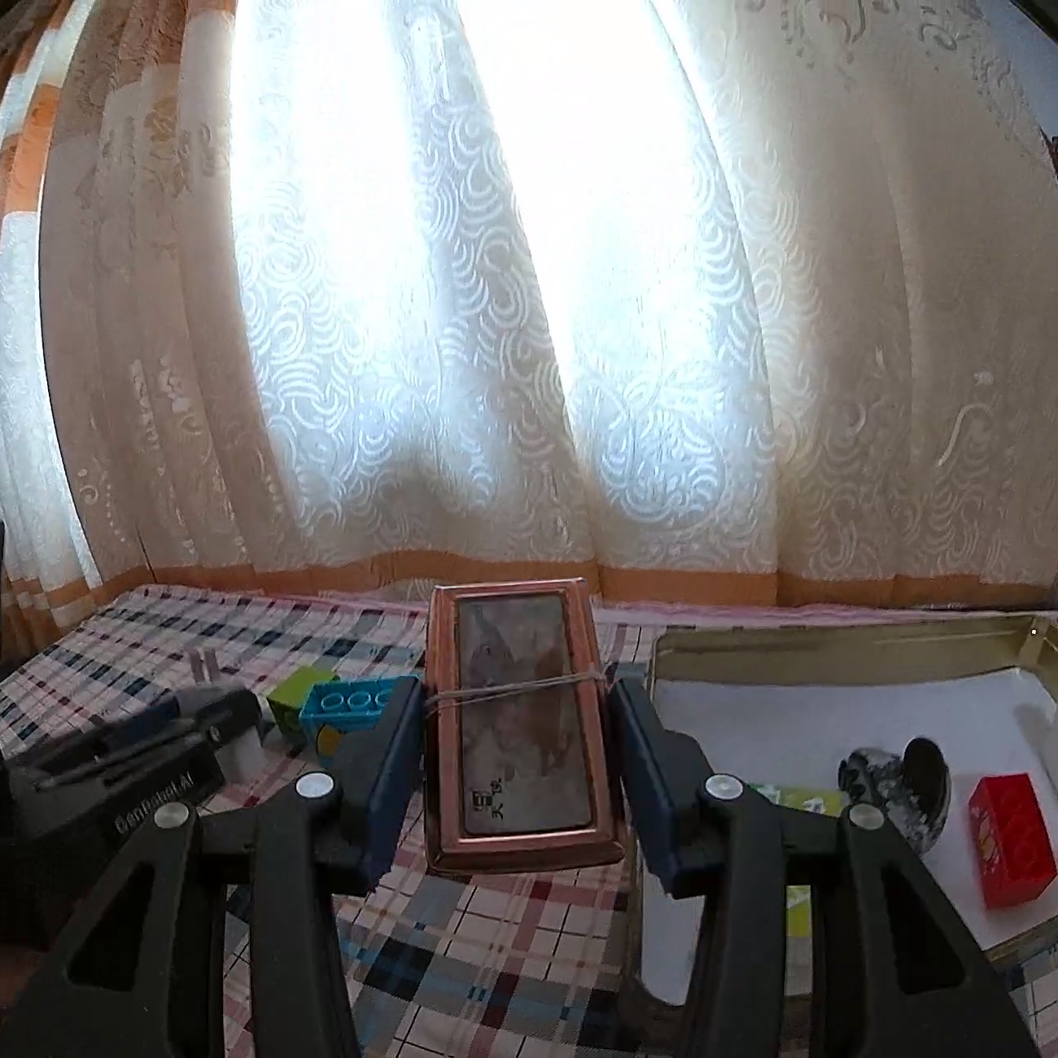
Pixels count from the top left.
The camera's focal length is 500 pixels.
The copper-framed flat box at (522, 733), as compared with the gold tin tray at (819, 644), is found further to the left in the image.
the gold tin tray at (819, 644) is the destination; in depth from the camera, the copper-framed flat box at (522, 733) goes farther
